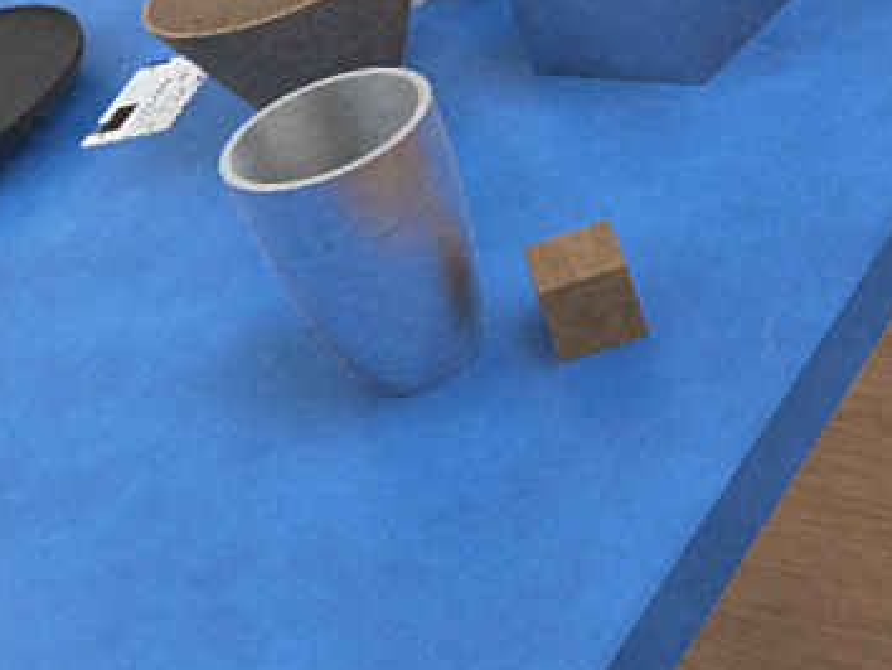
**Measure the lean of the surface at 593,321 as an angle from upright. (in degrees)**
0°

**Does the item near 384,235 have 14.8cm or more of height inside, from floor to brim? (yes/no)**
No

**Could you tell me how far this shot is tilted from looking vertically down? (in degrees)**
56°

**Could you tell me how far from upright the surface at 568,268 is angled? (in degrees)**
88°

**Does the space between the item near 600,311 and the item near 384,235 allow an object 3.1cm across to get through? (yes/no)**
No

